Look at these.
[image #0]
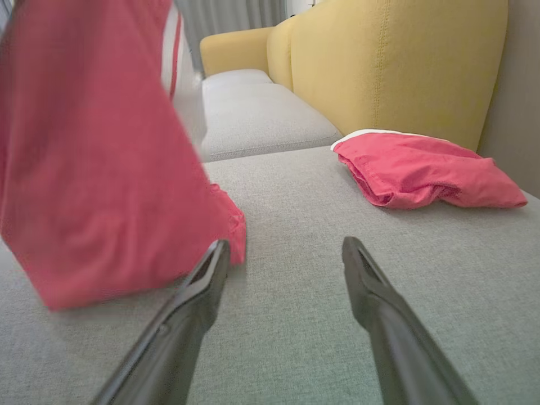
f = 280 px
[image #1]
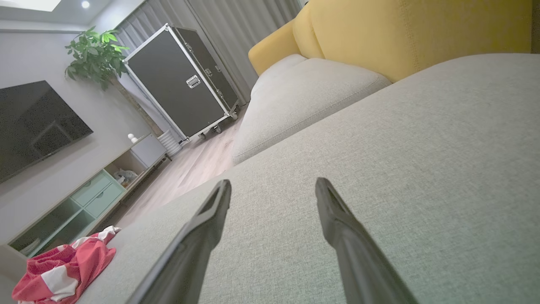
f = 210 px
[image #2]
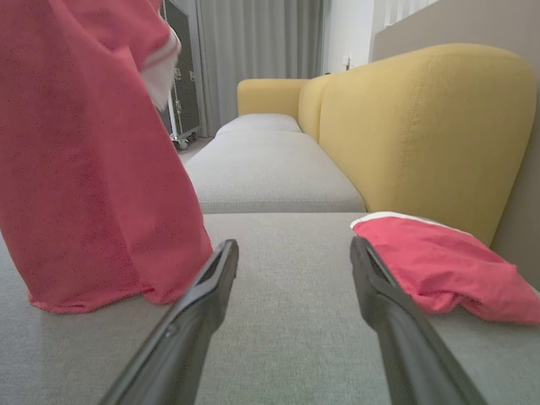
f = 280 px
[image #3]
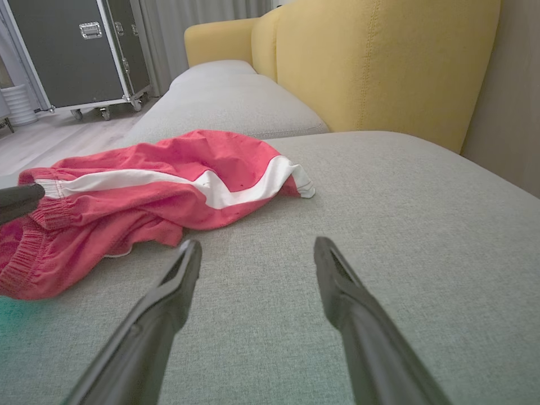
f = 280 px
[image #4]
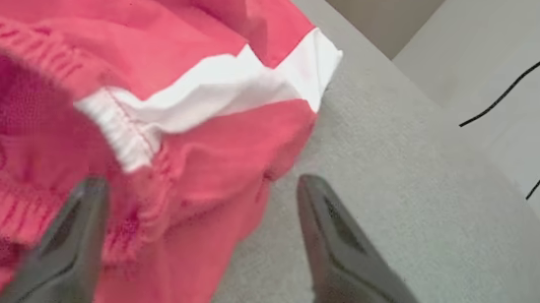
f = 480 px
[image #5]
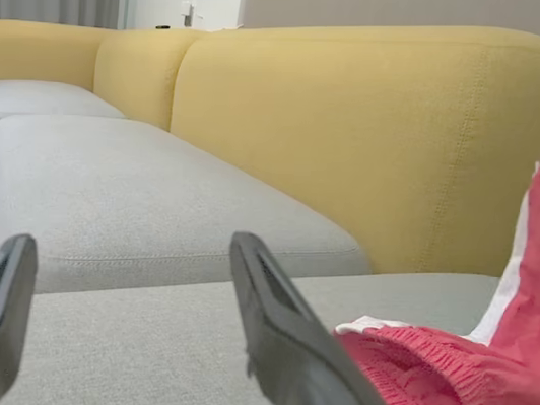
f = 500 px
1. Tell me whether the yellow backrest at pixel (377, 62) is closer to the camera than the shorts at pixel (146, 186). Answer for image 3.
No
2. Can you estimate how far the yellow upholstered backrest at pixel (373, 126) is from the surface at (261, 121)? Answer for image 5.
Around 35.9 cm
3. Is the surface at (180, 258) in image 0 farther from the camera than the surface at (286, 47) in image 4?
No
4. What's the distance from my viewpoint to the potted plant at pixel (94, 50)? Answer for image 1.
Around 252.4 cm
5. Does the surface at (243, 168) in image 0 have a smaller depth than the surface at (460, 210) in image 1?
No
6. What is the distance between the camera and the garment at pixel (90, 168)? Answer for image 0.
Around 19.7 cm
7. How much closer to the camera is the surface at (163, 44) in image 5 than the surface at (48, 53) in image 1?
60.3 cm
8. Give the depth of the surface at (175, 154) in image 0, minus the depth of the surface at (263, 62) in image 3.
-175.6 cm
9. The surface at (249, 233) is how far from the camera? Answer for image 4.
Around 18.9 cm
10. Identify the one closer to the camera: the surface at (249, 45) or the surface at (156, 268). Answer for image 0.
The surface at (156, 268)
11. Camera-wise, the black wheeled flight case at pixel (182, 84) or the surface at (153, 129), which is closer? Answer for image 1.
The black wheeled flight case at pixel (182, 84)
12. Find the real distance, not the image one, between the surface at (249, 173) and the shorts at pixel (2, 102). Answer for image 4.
Around 7.6 cm
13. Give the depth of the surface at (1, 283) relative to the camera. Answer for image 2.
Around 30.6 cm
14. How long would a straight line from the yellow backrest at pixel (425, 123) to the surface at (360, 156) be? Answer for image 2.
Around 25.9 cm
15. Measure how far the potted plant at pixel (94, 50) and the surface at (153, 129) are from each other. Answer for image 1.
Around 121.2 cm
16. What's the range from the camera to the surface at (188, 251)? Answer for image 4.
Around 14.4 cm
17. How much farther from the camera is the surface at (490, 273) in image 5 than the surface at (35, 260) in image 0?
68.3 cm
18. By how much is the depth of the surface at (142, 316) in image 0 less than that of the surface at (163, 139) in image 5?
113.1 cm
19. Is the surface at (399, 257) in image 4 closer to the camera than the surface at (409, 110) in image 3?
Yes
